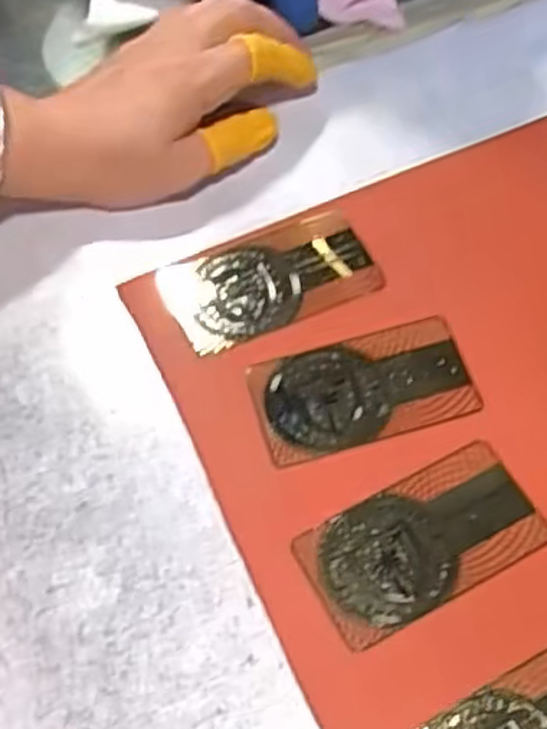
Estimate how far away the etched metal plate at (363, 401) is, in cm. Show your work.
Endpoints: (258, 420), (464, 361)
Real size ≈ 8.6 cm
Size in pixels = √((464 − 258)² + (420 − 361)²) = 214 px
Focal length ≈ 850 px
Depth = focal length × real size / size in pixels = 850 × 8.6 / 214 = 34.2 cm
